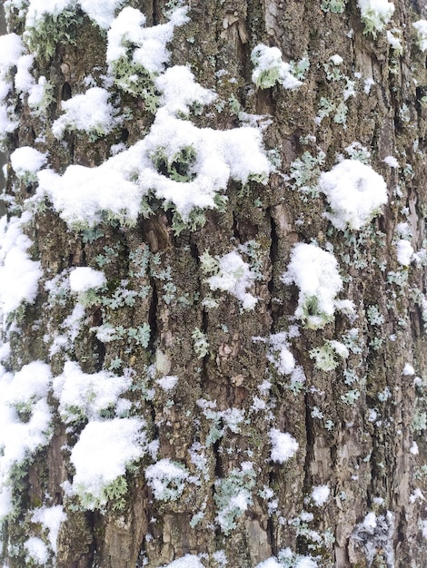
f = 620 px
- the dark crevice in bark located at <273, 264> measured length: 8.4 cm.
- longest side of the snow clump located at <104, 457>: 6.1 cm.
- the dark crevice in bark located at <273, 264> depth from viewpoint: 41.4 cm.
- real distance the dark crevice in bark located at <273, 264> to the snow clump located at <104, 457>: 16.7 cm.
